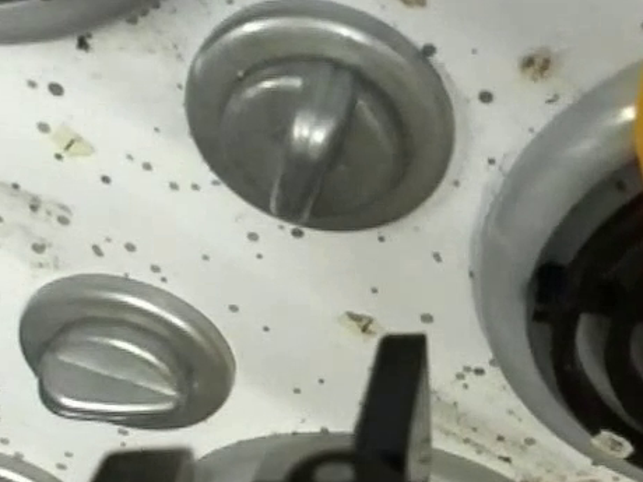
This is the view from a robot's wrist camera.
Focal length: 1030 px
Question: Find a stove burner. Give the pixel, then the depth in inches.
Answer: (513, 222), 8.1 inches

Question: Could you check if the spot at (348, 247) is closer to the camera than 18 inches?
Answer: Yes.

